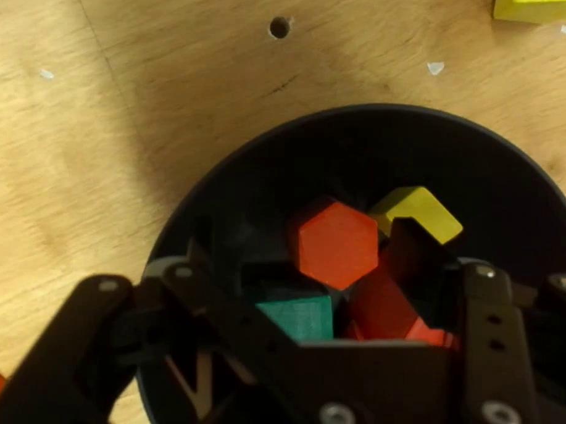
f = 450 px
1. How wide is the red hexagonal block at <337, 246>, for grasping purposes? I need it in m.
0.039
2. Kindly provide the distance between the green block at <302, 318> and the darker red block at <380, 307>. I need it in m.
0.039
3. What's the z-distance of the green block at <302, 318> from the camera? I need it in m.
0.199
